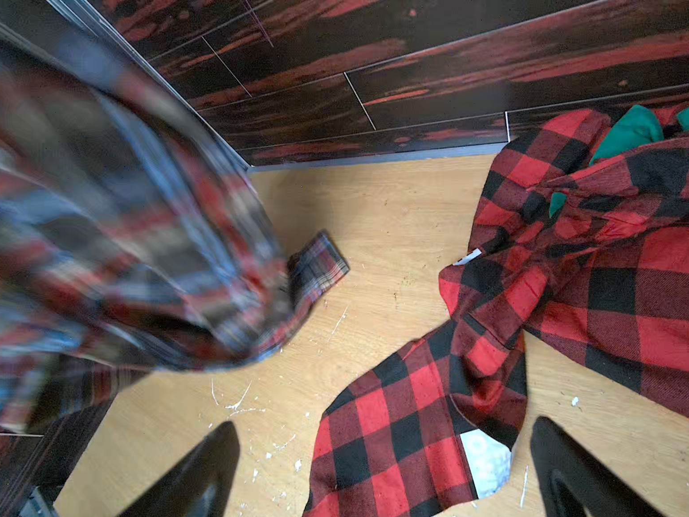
**Question:** Am I, at my fingertips, closer than 0.7 m to the cloth at (653,281)? Answer yes or no.
**Answer:** Yes.

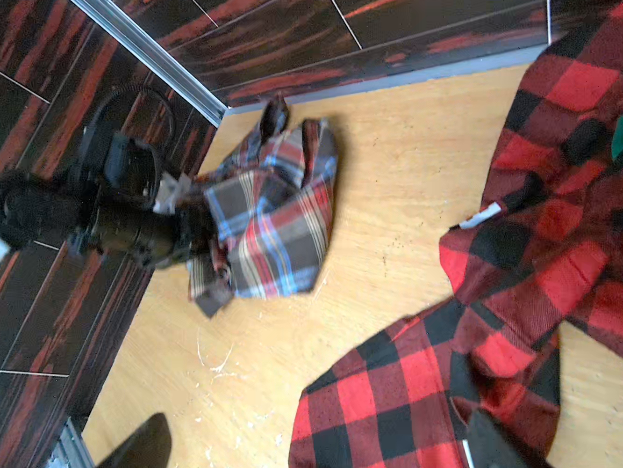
**Question:** Am I, at my fingertips, closer than 0.3 m to the cloth at (267,190)? Answer yes or no.
**Answer:** No.

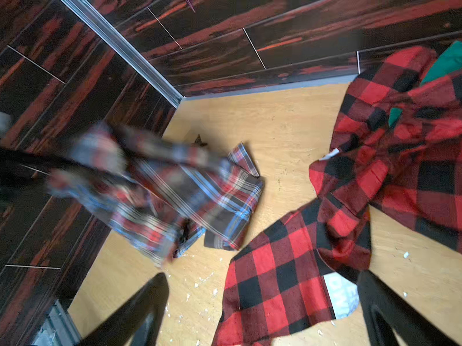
**Question:** Am I, at my fingertips, closer than 0.2 m to the green cloth at (458,56)? Answer yes or no.
**Answer:** No.

